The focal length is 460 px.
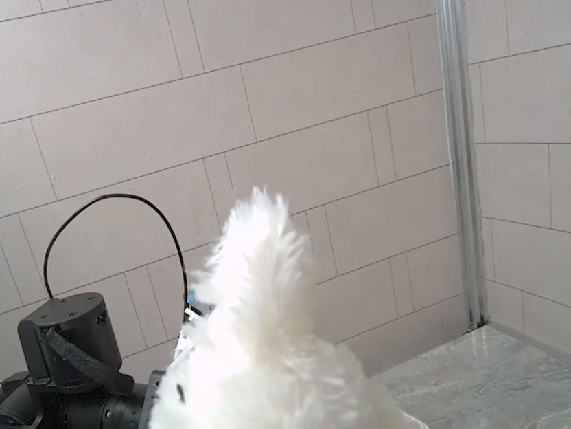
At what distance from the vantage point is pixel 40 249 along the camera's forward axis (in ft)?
2.23

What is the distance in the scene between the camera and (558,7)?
718 mm

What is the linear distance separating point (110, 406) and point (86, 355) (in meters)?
0.04

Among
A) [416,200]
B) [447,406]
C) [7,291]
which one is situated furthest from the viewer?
[416,200]

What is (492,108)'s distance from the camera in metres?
0.86

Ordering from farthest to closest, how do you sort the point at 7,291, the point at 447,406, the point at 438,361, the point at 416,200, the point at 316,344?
the point at 416,200 > the point at 438,361 > the point at 447,406 > the point at 7,291 > the point at 316,344

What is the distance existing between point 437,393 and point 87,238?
616 mm

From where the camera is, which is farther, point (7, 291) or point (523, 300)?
point (523, 300)

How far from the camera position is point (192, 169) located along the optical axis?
76.1 centimetres

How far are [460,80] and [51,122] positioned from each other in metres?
0.70

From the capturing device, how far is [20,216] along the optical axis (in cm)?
66.5

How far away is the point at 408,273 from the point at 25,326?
73.8 centimetres

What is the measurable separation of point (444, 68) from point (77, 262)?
71.9 cm

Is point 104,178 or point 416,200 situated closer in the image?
point 104,178

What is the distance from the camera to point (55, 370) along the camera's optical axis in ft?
1.16

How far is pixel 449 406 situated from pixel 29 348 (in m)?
0.62

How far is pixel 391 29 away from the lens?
2.831 ft

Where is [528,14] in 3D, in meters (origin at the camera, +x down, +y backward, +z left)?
(-0.274, -0.761, -0.356)

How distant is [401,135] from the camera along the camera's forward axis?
0.90m

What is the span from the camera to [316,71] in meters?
0.82

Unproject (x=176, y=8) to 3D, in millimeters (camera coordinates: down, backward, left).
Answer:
(-293, -728, 174)

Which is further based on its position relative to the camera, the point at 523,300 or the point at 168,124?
the point at 523,300

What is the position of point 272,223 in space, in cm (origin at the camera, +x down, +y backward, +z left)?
(0.3, -10.9, 0.4)
